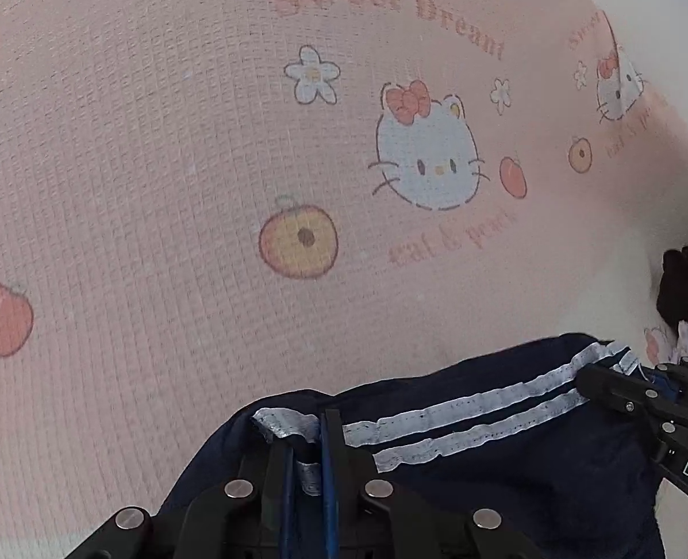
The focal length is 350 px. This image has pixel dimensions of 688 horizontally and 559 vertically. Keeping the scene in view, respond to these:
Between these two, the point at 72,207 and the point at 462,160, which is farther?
the point at 462,160

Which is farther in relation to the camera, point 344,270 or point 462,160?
point 462,160

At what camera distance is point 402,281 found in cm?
31.0

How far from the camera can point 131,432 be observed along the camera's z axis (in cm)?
18.8

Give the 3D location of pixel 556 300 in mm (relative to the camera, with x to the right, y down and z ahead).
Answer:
(233, 16, 337)

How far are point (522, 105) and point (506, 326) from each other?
0.361 metres

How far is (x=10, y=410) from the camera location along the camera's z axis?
168 mm

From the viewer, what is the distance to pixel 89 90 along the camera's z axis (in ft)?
0.638

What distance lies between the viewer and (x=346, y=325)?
0.272m

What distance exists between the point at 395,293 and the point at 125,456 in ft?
0.804

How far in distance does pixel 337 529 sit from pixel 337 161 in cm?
28.8

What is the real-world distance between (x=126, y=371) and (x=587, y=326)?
1.443 ft

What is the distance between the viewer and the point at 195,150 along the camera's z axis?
24.8 cm

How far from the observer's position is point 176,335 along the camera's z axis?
238mm

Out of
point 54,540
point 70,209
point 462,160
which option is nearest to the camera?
point 54,540

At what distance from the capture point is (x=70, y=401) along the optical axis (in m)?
0.189

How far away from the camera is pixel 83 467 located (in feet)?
0.533

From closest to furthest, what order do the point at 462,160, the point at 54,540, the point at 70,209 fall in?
the point at 54,540 → the point at 70,209 → the point at 462,160

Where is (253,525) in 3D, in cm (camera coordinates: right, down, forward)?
(-1.9, 5.4, 6.2)

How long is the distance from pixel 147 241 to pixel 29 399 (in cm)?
16.2

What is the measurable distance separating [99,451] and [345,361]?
0.189 m

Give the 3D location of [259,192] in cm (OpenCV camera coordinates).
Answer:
(-6.6, -7.1, 27.4)

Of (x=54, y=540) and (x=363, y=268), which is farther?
(x=363, y=268)
